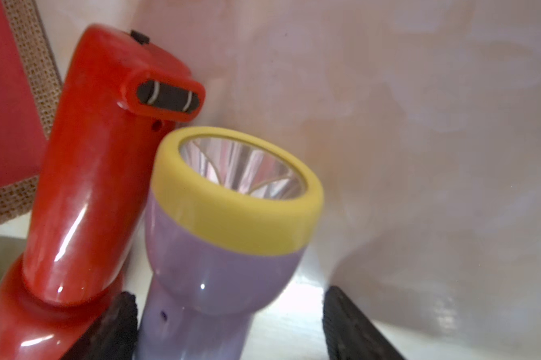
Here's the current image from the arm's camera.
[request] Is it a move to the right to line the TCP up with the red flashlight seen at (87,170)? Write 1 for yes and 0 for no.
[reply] 0
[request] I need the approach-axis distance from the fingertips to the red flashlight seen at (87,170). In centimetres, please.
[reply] 0.7 centimetres
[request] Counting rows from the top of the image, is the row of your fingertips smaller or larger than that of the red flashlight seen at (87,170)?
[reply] larger
